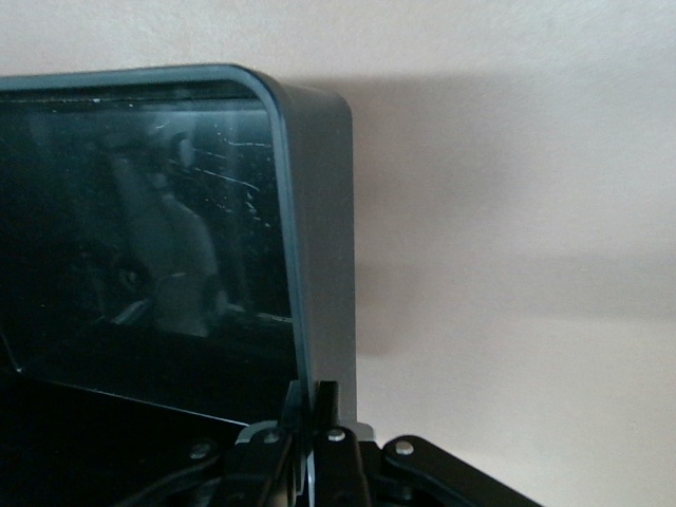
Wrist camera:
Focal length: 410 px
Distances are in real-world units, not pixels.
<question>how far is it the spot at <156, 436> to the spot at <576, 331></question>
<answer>28.8 cm</answer>
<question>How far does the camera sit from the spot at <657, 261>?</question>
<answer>21.1 cm</answer>
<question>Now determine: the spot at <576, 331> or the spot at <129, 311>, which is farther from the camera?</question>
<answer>the spot at <129, 311></answer>
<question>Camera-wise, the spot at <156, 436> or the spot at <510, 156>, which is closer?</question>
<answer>the spot at <510, 156></answer>
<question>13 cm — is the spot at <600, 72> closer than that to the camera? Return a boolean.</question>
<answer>false</answer>
